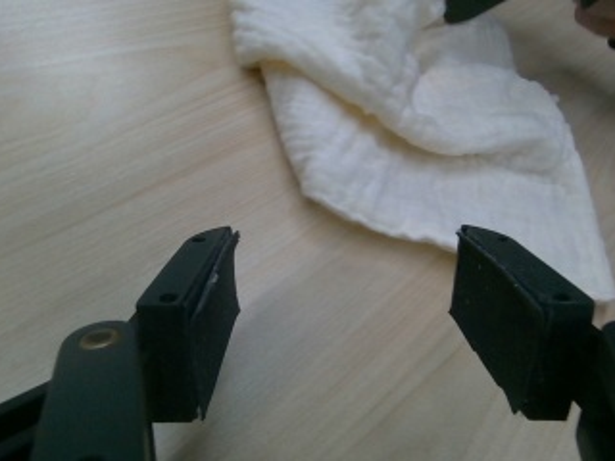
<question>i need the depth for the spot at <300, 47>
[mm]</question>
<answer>182mm.</answer>
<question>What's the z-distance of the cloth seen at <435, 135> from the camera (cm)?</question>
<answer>18.1cm.</answer>
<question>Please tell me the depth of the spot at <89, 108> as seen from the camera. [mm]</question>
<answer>160mm.</answer>
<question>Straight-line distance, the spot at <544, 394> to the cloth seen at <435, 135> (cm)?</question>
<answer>13.1cm.</answer>
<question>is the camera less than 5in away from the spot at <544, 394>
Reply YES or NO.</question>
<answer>YES.</answer>
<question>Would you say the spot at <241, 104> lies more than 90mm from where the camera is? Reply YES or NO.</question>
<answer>YES.</answer>
